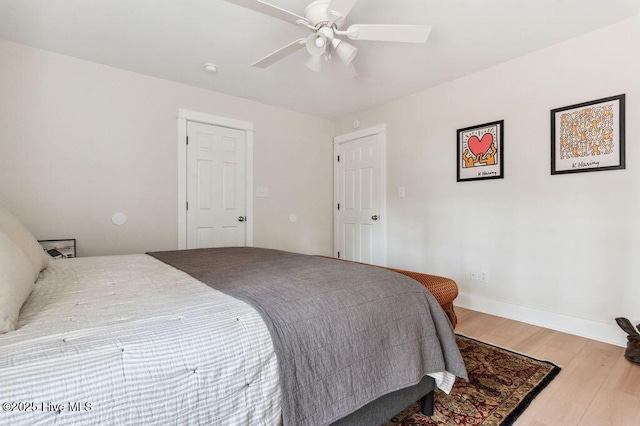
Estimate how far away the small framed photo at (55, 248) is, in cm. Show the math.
Opposite edges: (38, 242), (76, 241)
Real span ≈ 32.5 cm
Span in the image = √((76 - 38)² + (242 - 241)²) = 38 px
Focal length ≈ 290 px
Distance from the camera = focal length × real span / span in the image = 290 × 32.5 / 38 = 248.0 cm
